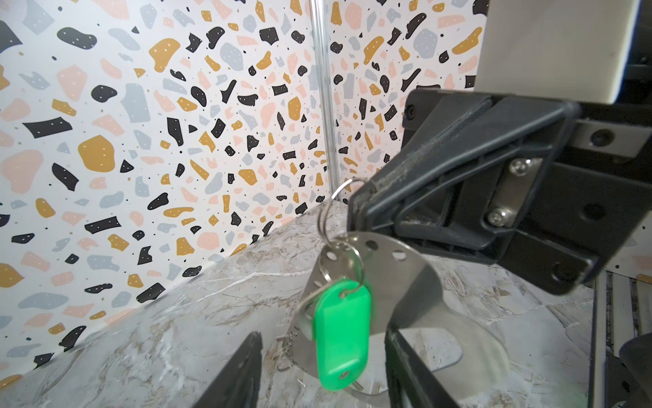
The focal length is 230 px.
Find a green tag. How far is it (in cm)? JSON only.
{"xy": [342, 315], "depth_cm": 7.6}
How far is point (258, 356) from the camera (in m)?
0.087
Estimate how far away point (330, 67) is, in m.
0.751
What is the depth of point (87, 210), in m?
0.463
